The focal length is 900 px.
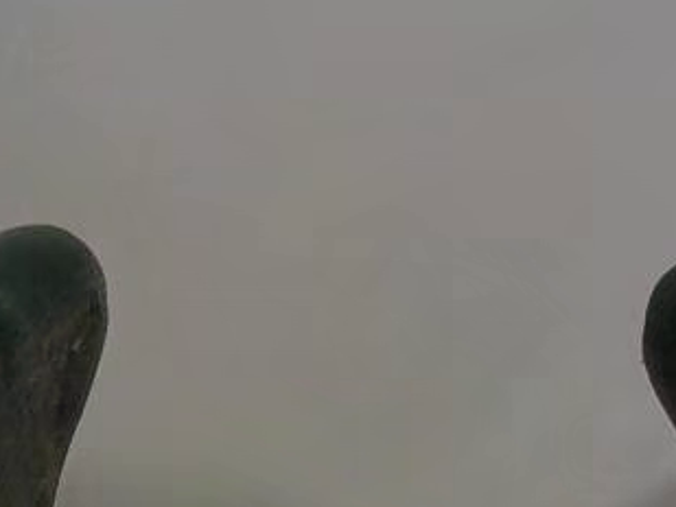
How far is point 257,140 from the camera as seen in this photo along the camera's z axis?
26.3cm

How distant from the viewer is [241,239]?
0.299 m

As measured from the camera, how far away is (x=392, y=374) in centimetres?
34.9

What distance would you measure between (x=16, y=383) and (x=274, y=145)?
193 mm

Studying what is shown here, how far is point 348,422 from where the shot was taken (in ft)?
1.262

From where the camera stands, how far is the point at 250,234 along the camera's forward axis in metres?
0.298

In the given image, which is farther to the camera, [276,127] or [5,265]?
[276,127]

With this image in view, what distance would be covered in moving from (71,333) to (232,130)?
17.7 cm

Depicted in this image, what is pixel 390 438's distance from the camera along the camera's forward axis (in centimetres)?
38.9

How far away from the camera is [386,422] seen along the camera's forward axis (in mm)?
379

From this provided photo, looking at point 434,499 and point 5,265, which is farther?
point 434,499

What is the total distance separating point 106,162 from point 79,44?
0.153 feet

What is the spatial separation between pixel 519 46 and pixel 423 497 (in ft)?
0.875

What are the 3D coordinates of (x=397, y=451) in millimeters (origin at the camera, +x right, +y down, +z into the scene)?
(26, 87, 397)

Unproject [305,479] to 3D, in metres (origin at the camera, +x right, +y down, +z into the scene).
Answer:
(-0.016, 0.109, 0.435)

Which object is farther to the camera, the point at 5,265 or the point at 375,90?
the point at 375,90

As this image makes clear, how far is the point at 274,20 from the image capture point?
228mm

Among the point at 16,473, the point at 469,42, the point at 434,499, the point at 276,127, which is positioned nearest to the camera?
the point at 16,473

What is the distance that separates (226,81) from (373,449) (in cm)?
20.9

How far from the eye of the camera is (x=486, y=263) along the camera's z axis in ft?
0.949

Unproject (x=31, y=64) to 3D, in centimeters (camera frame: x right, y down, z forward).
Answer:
(-8.9, -5.5, 25.3)

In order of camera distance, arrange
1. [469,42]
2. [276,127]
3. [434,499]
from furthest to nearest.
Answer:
[434,499], [276,127], [469,42]

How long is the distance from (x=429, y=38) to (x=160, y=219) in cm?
11.9
